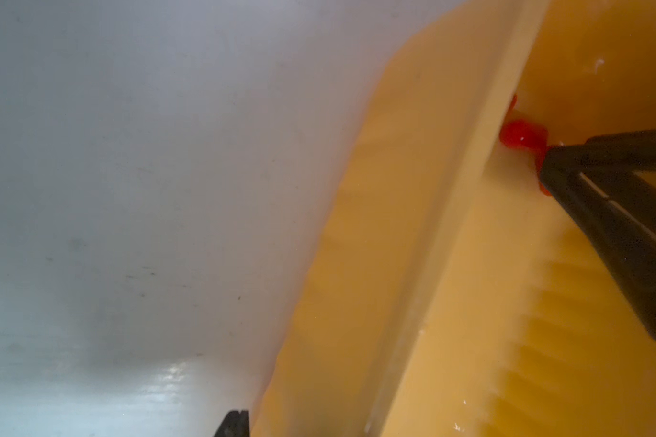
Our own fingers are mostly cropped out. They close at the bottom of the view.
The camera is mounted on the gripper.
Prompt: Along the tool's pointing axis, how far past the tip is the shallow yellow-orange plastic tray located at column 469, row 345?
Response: ~2.5 in.

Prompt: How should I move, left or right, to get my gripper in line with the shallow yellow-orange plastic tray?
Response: Right.

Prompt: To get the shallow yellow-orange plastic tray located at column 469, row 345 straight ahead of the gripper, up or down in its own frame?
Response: Down.

